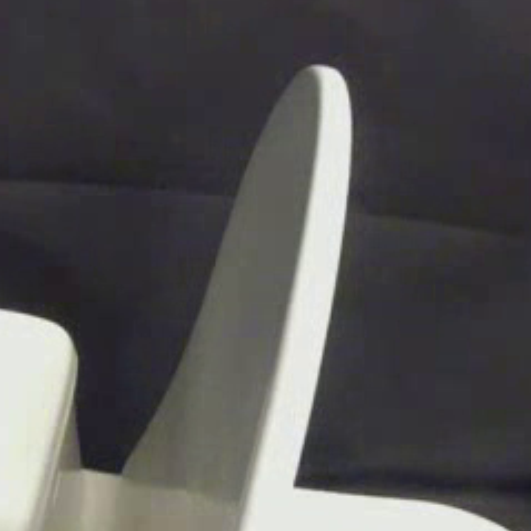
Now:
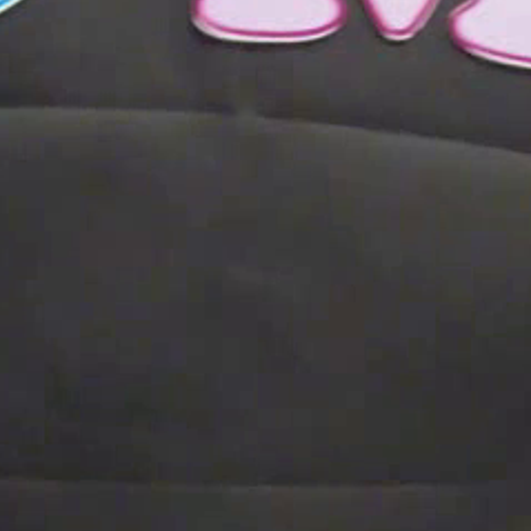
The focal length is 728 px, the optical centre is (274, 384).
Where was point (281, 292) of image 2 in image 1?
[370, 32]
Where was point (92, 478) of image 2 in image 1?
[140, 199]
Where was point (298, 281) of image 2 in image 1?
[389, 24]
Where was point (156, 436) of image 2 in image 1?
[216, 159]
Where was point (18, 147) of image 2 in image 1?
out of view
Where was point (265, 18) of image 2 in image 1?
out of view
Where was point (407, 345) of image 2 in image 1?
[473, 101]
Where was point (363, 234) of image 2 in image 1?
out of view
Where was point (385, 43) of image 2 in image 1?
out of view
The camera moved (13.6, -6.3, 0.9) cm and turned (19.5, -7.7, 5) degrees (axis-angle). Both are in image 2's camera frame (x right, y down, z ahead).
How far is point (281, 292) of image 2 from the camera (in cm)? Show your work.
Same point in image 1: (370, 32)
Lens distortion: too large to triangulate
Estimated depth ≈ 61.9 cm
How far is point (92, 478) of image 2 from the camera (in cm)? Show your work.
Same point in image 1: (140, 199)
Lens distortion: too large to triangulate
Estimated depth ≈ 68.6 cm
